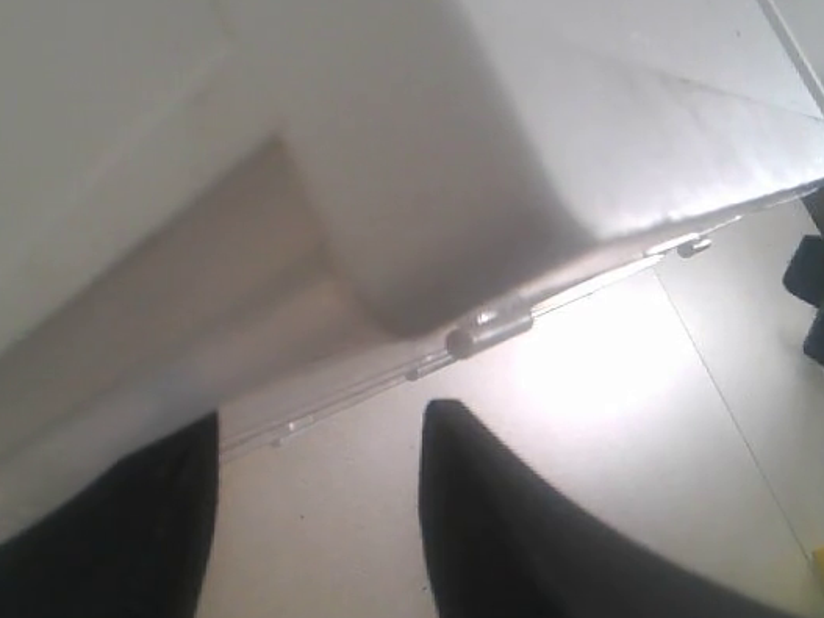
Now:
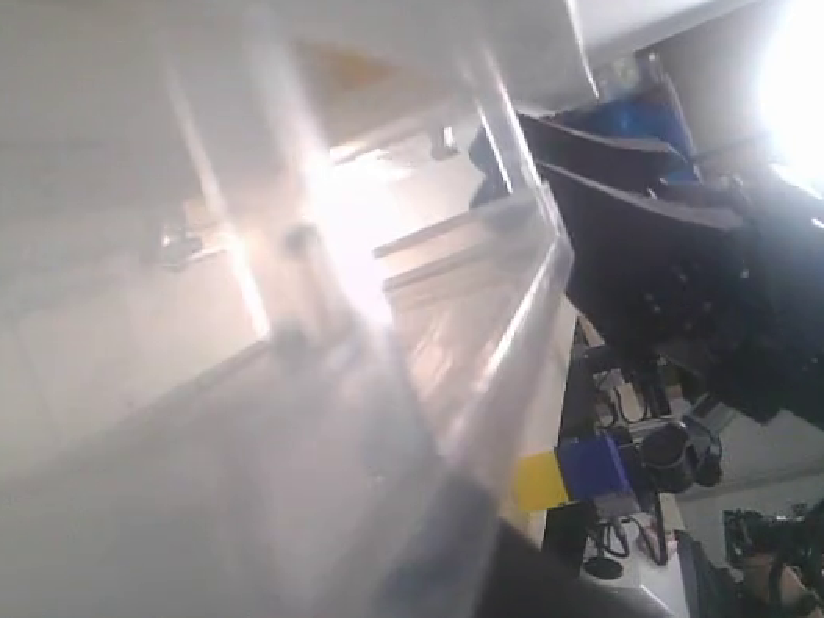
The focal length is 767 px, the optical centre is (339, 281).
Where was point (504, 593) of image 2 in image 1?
on the gripper
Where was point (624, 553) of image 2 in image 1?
out of view
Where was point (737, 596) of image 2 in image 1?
out of view
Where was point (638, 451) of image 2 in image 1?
out of view
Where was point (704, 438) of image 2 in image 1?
out of view
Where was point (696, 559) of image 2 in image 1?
out of view
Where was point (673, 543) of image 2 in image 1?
out of view
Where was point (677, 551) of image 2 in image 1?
out of view
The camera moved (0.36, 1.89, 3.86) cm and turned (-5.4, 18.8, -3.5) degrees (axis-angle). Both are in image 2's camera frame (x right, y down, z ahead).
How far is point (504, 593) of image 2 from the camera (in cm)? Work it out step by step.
Match in image 1: it moves with the camera, so can't triangulate
Depth by eye ~ 6.7 cm
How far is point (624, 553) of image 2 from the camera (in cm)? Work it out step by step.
Match in image 1: out of view, so can't triangulate
Depth by eye ~ 122.8 cm
